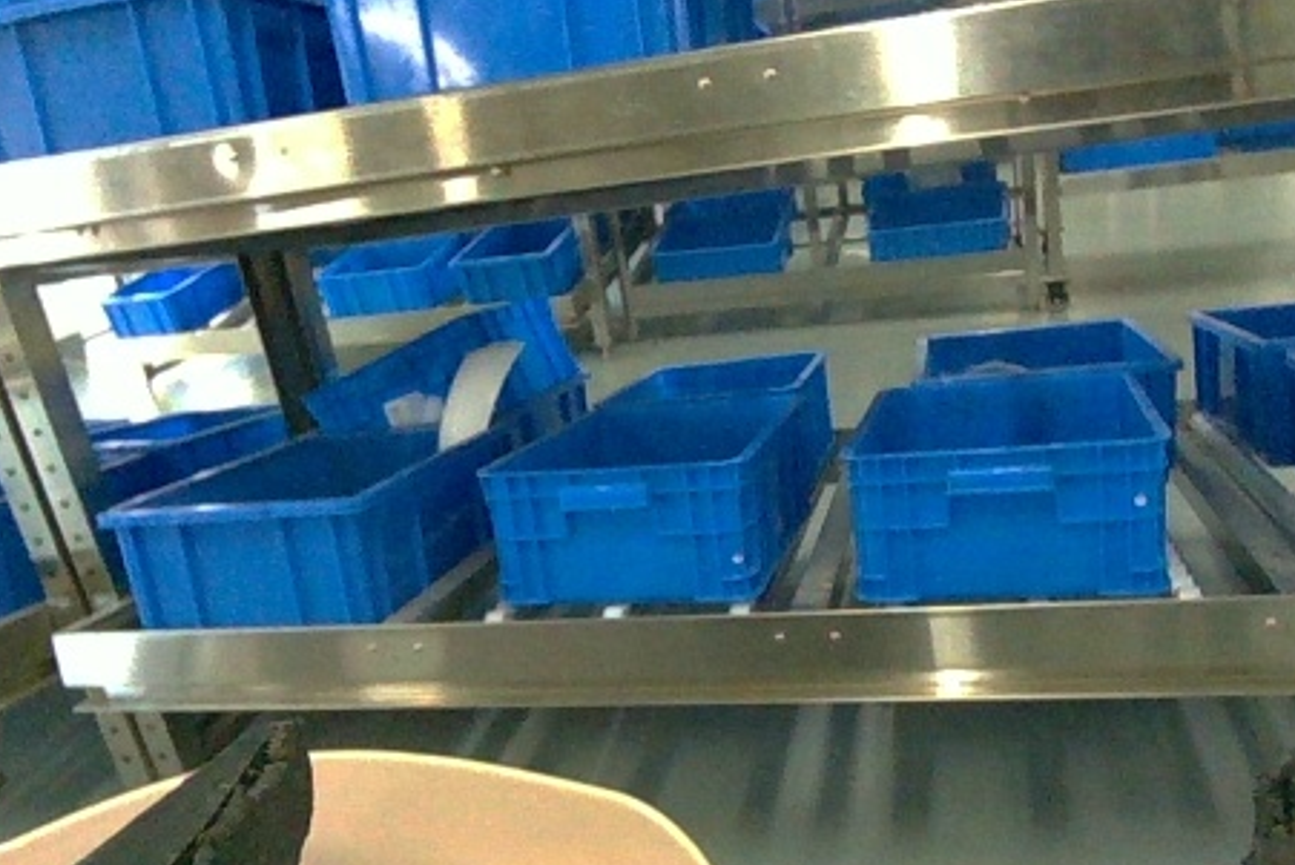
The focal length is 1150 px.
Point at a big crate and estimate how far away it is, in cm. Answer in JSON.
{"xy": [1012, 484], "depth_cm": 115.9}
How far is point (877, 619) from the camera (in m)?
1.177
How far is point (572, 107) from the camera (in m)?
1.032
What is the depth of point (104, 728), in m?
1.618
